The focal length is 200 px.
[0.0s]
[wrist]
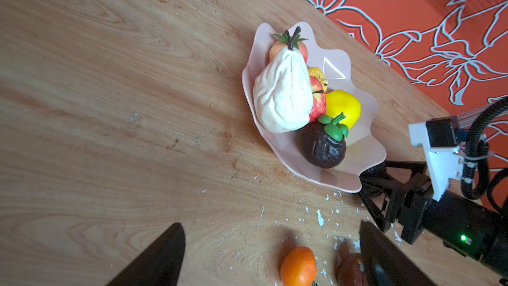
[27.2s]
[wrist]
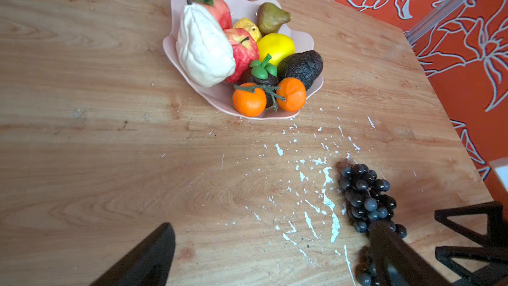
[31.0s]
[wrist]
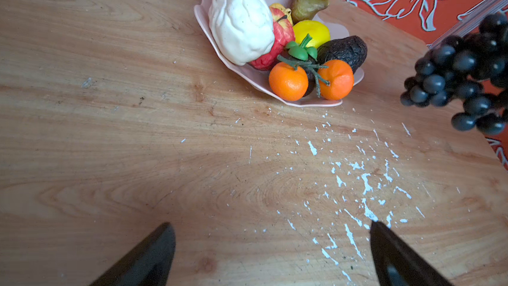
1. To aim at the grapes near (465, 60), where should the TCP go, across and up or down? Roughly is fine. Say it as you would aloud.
Right: eight inches and up: two inches
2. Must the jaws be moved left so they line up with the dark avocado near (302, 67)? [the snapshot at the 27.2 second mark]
No
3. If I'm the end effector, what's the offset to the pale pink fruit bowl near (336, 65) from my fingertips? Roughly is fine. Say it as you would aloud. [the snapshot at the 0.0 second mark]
Right: five inches, up: zero inches and forward: twelve inches
